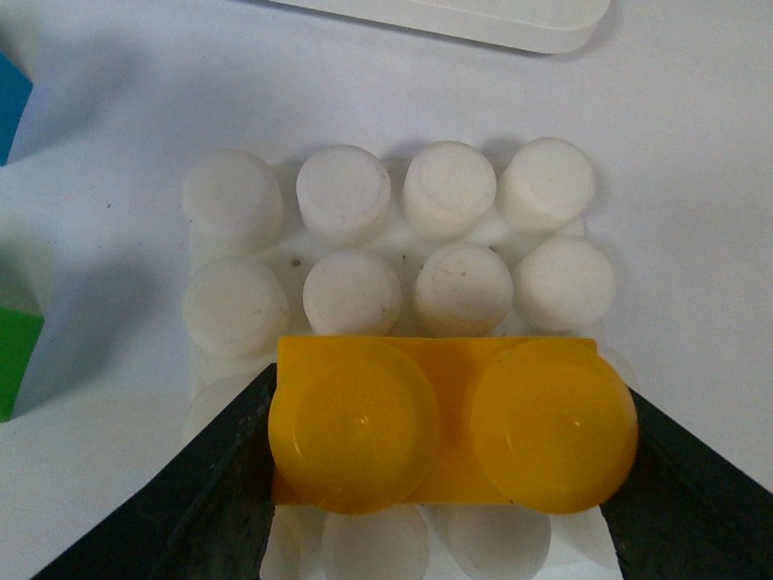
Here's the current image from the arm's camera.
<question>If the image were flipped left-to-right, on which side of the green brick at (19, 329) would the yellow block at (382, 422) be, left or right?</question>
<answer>Left.</answer>
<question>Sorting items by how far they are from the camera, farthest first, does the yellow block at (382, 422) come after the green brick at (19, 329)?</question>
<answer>Yes.</answer>
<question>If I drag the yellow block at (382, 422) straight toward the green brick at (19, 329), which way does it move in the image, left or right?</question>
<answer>Left.</answer>
